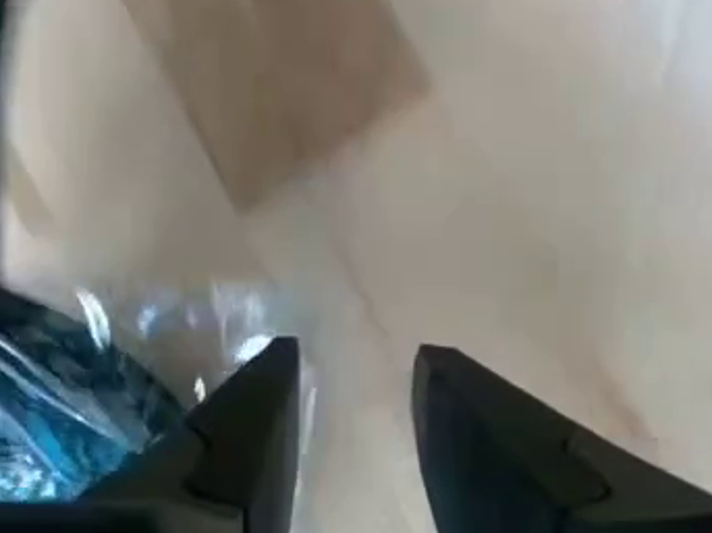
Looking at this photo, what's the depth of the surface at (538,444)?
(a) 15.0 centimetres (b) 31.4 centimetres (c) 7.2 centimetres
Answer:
c
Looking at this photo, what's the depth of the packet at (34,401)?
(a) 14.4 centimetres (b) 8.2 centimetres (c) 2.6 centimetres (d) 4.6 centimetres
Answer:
a
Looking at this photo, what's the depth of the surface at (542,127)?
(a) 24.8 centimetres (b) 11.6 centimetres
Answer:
b
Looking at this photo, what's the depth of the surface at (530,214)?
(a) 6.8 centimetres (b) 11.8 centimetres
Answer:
b
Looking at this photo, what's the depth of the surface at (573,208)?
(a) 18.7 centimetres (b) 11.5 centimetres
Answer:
b
